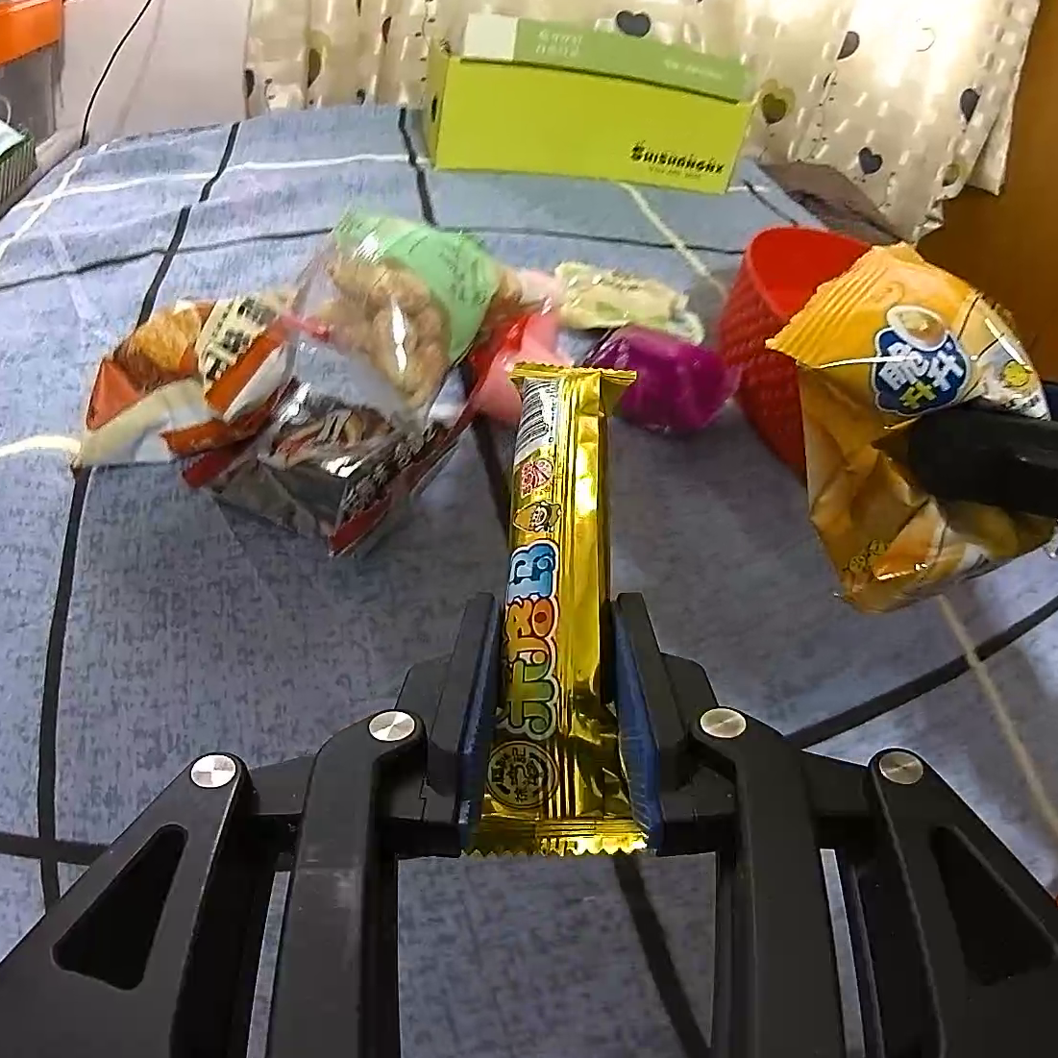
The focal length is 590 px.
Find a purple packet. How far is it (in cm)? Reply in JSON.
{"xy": [664, 385], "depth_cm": 23.0}
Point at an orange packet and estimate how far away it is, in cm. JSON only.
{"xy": [188, 366], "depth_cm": 16.5}
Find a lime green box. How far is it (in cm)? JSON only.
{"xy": [592, 107], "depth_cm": 41.0}
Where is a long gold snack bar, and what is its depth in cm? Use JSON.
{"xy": [558, 549], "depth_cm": 12.1}
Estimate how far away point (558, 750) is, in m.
0.10
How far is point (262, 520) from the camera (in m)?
0.18
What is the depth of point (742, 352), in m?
0.26
